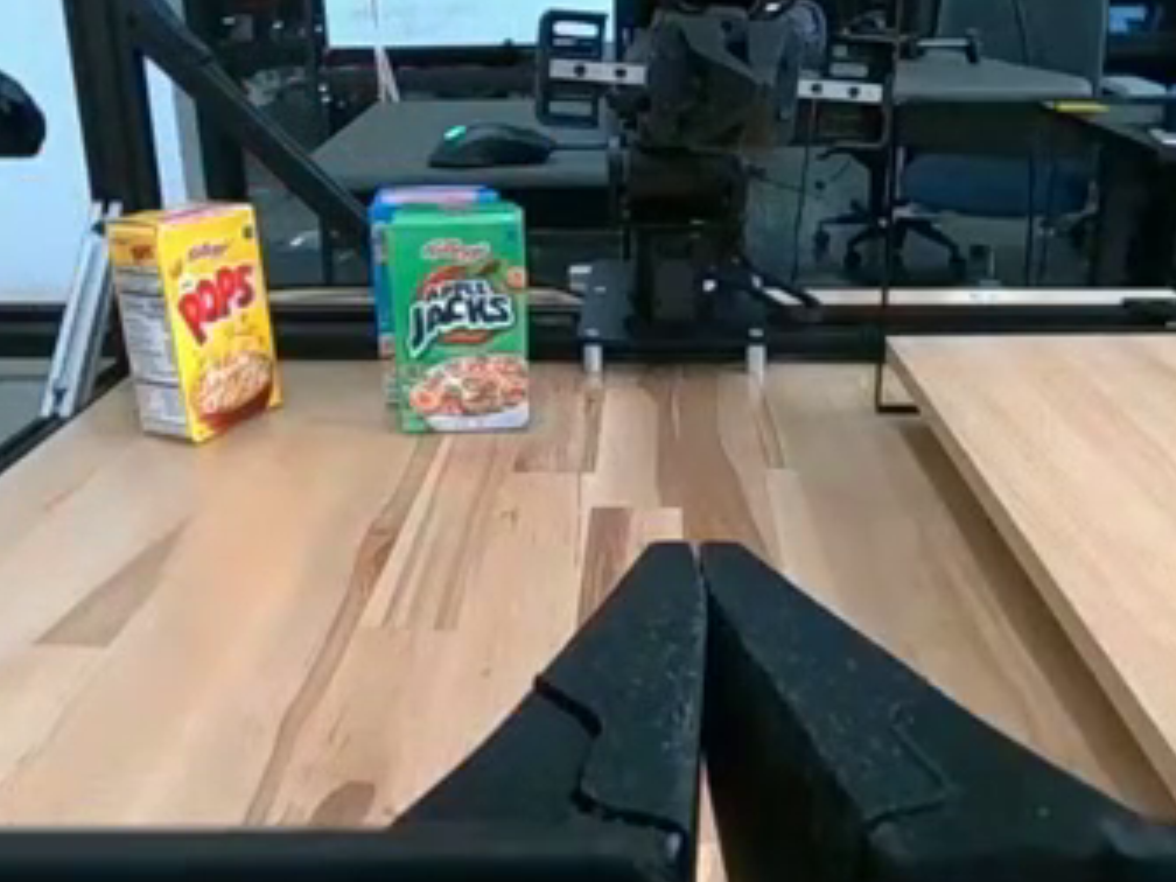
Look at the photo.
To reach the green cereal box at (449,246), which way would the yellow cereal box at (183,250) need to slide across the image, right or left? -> right
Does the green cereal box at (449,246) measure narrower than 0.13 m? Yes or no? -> yes
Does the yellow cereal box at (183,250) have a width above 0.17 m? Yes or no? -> no
